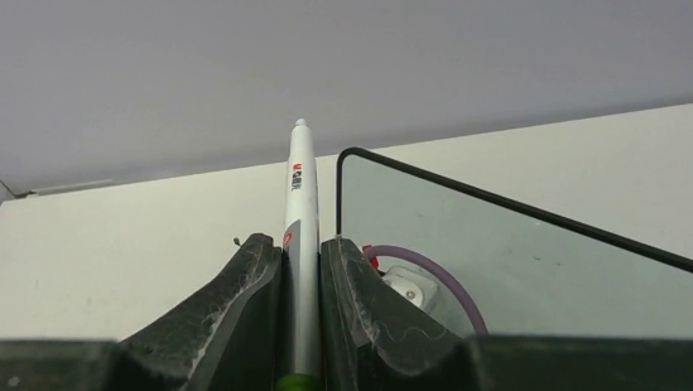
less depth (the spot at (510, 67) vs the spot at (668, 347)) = spot at (668, 347)
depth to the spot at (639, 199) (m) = 0.594
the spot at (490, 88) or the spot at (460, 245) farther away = spot at (490, 88)
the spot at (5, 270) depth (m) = 0.799
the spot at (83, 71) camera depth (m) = 0.731
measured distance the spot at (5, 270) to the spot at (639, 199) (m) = 0.857
